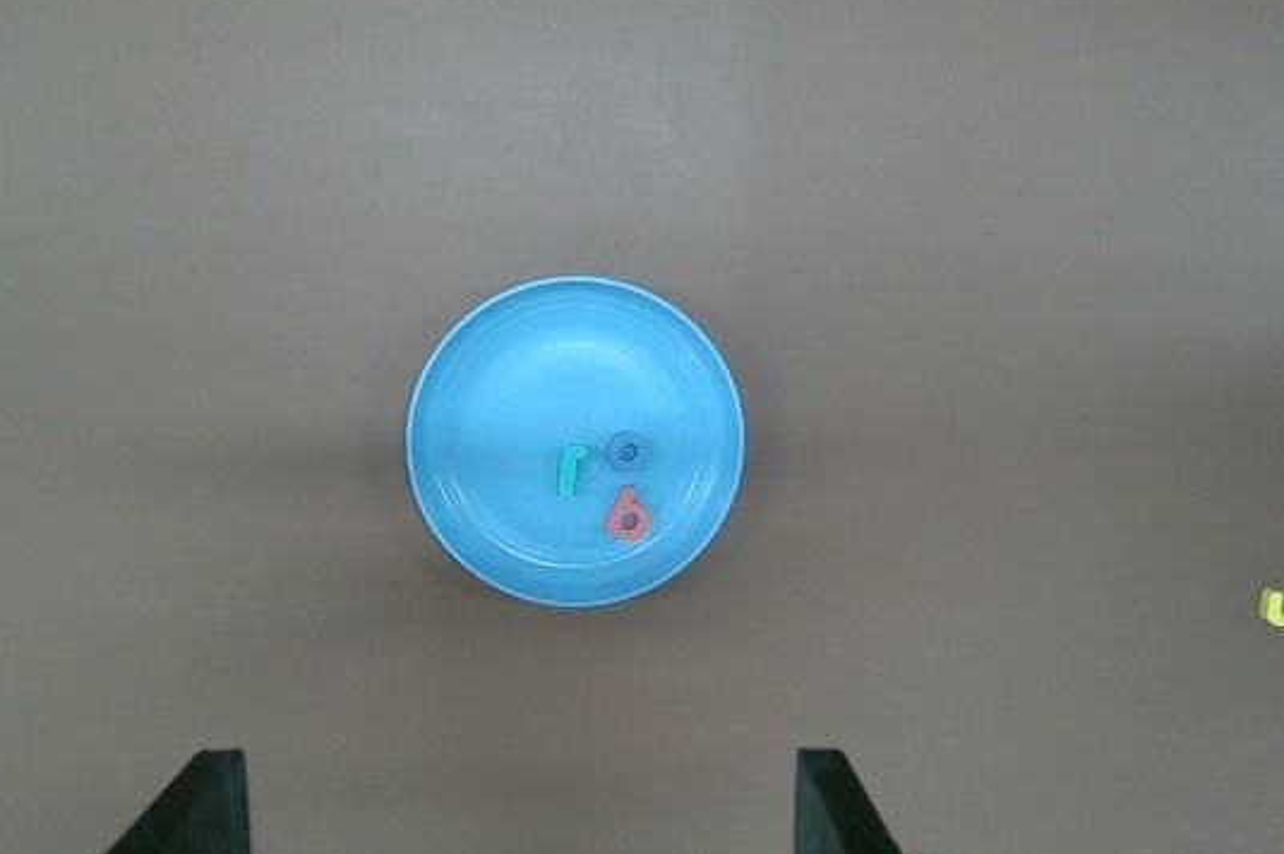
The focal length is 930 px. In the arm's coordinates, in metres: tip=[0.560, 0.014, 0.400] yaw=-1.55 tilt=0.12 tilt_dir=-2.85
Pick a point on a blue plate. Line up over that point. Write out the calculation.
Blue plate: at (505, 385)
Spot straight below the gripper: (545, 388)
Gap right in the picture ~ -0.024 m
Gap up in the picture ~ 0.002 m
Picture right, in the arm's axes = (cos(yaw), sin(yaw)) = (cos(-1.55), sin(-1.55)) = (0.021, -1.000)
Picture up, in the arm's axes = (-sin(yaw), cos(yaw)) = (1.000, 0.021)
Move = gap right * picture right + gap up * picture up = -0.024 * (0.021, -1.000) + 0.002 * (1.000, 0.021) = (0.001, 0.024) m
Goal = tip + move = (0.560, 0.014) + (0.001, 0.024) = (0.561, 0.038) m
Length of the move = sqrt(0.001**2 + 0.024**2) = 0.024 m
Lined up before moving (within 0.02 m)? 0.024 >= 0.02, so no
